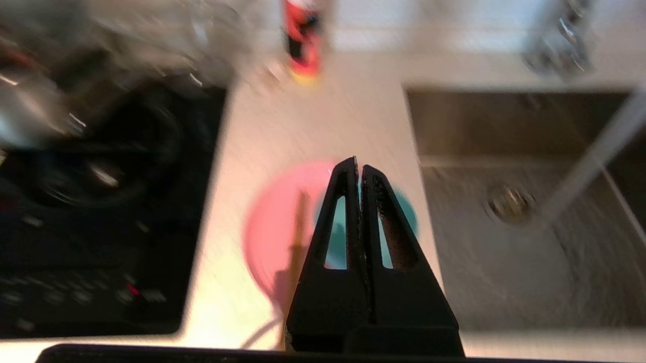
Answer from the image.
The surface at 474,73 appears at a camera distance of 57 centimetres.
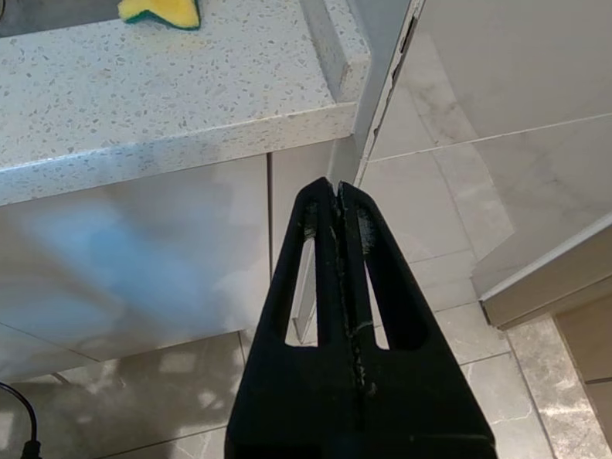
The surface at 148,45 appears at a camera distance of 32 centimetres.
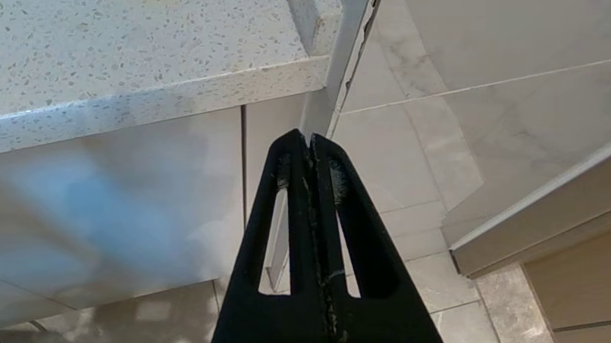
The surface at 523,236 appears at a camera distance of 87 centimetres.
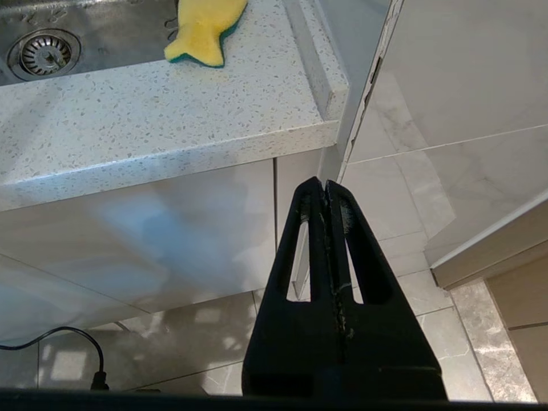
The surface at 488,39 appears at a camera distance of 23 centimetres.
